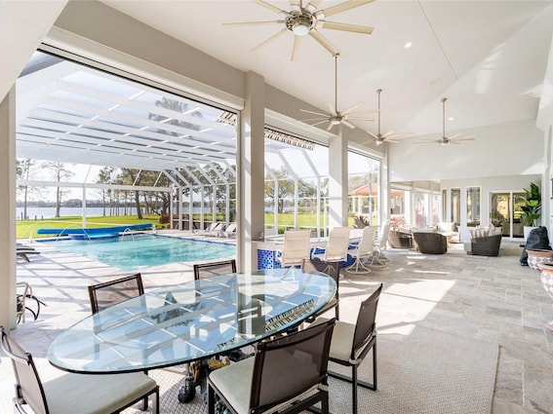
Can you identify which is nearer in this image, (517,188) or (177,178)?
(517,188)

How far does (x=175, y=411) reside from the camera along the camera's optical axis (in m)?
2.06

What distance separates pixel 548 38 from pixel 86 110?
911 centimetres

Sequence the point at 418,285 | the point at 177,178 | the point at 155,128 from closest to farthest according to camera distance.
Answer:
the point at 418,285, the point at 155,128, the point at 177,178

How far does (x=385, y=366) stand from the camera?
2.57m

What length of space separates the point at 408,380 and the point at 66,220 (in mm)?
13787

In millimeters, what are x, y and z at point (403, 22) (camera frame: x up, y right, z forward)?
(2856, 1967, 4590)

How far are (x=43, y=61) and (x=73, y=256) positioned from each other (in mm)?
6062

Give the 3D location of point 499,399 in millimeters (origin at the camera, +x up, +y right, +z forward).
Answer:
(-1388, 1606, 2105)

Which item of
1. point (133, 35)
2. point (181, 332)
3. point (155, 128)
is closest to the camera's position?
point (181, 332)

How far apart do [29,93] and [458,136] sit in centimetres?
993

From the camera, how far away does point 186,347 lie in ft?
5.28

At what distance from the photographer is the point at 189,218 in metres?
15.7

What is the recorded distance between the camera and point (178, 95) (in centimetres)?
454

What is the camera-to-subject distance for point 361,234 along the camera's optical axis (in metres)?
7.05

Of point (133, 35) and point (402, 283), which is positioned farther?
point (402, 283)

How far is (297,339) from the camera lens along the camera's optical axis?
1393 millimetres

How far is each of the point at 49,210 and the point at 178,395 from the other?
12.4 m

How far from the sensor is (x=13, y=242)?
129 inches

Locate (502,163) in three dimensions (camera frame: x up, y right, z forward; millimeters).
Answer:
(1301, 6709, 8677)

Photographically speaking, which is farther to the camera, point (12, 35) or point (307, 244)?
point (307, 244)

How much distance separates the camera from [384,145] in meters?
10.5

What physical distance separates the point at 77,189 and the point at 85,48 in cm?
1077
